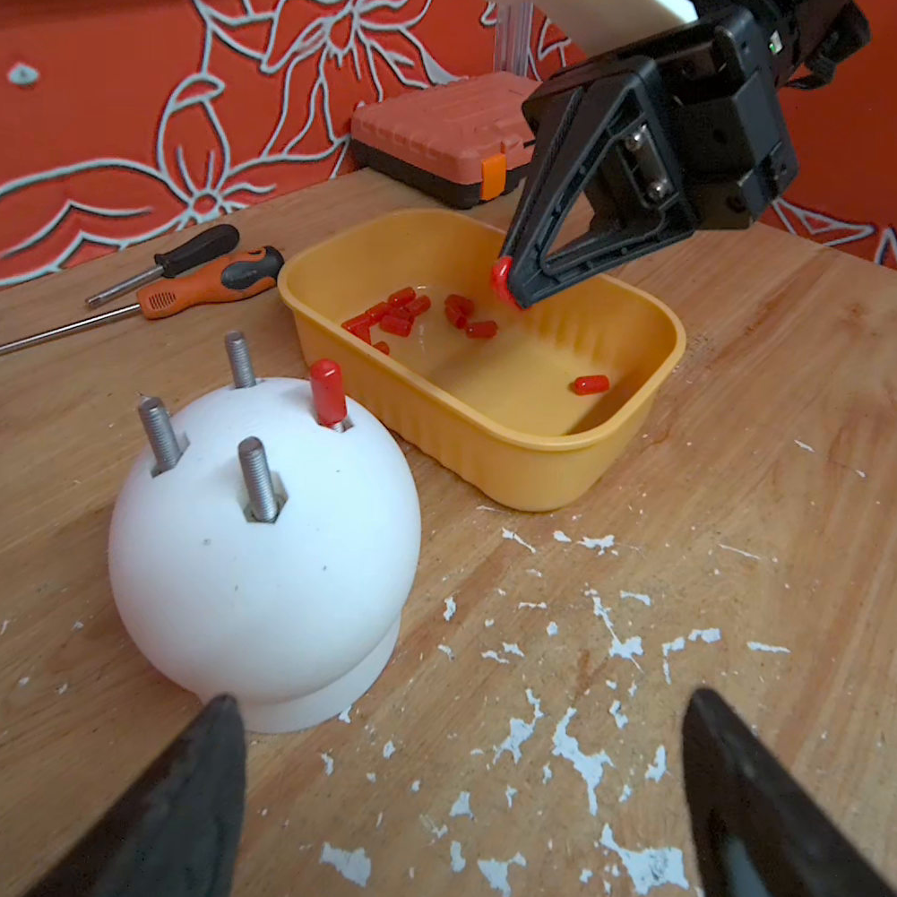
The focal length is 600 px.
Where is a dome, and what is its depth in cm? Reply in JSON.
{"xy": [262, 568], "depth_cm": 19.1}
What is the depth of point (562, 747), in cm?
24.7
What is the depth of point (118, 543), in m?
0.206
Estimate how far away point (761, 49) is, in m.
0.208
